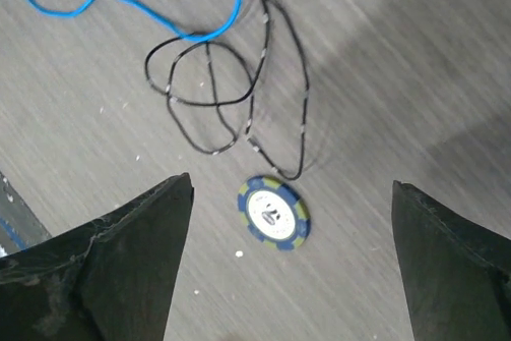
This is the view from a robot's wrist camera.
Q1. How far do I shift left or right to line up with the blue-rimmed chip at (269,204)?
A1. 1.1 cm left

Q2. How far does the TCP still need to travel forward to reach the level of the blue-rimmed chip at (269,204)?
A2. 2.7 cm

